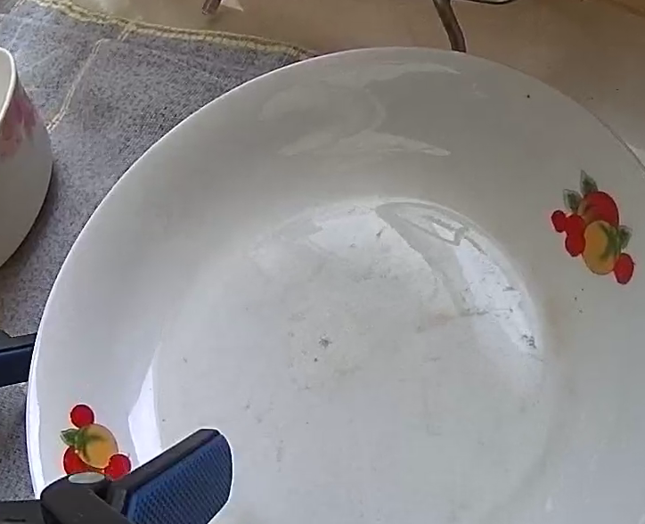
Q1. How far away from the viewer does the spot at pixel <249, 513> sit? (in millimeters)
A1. ~172mm

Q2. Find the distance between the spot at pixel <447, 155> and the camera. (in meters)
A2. ~0.185m

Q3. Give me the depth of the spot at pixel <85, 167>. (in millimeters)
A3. ~271mm

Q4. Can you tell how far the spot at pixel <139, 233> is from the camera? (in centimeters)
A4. ~20.7cm

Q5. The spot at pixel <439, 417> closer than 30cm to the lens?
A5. yep

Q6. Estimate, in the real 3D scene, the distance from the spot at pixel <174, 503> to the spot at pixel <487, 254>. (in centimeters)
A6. ~10.7cm

